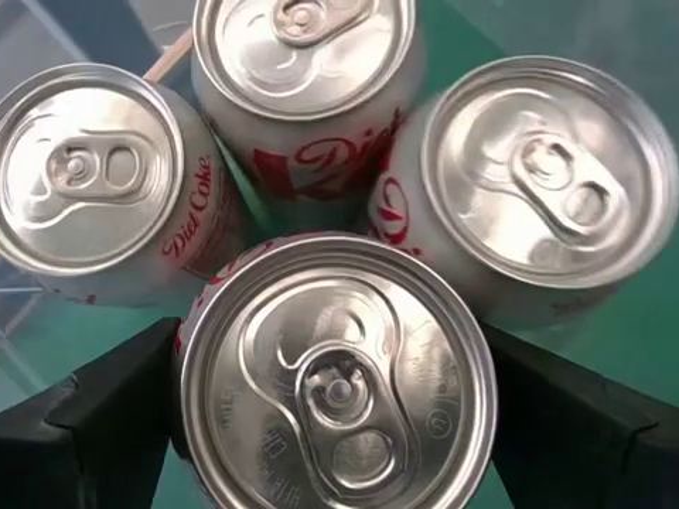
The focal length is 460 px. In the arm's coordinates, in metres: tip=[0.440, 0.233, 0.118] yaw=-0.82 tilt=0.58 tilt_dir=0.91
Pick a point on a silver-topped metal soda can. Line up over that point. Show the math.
Silver-topped metal soda can: at (338, 389)
Going straight down, the gripper lands at: (323, 338)
Error right in the image: about 0.002 m
Error up in the image: about -0.011 m
Image right, in the arm's axes = (cos(yaw), sin(yaw)) = (cos(-0.82), sin(-0.82)) = (0.682, -0.731)
Image up, in the arm's axes = (-sin(yaw), cos(yaw)) = (0.731, 0.682)
Move = error right * image right + error up * image up = 0.002 * (0.682, -0.731) + (-0.011) * (0.731, 0.682) = (-0.007, -0.009) m
New position = tip + move = (0.440, 0.233) + (-0.007, -0.009) = (0.433, 0.224) m
Distance to move = sqrt((-0.007)^2 + (-0.009)^2) = 0.011 m
Already lined up (within 0.02 m)? 0.011 < 0.02, so yes
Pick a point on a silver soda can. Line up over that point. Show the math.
Silver soda can: at (109, 209)
Going straight down, the gripper lands at: (323, 338)
Error right in the image: about -0.048 m
Error up in the image: about 0.029 m
Image right, in the arm's axes = (cos(yaw), sin(yaw)) = (cos(-0.82), sin(-0.82)) = (0.682, -0.731)
Image up, in the arm's axes = (-sin(yaw), cos(yaw)) = (0.731, 0.682)
Move = error right * image right + error up * image up = -0.048 * (0.682, -0.731) + 0.029 * (0.731, 0.682) = (-0.012, 0.055) m
New position = tip + move = (0.440, 0.233) + (-0.012, 0.055) = (0.428, 0.288) m
Distance to move = sqrt((-0.012)^2 + 0.055^2) = 0.056 m
Already lined up (within 0.02 m)? 0.056 >= 0.02, so no
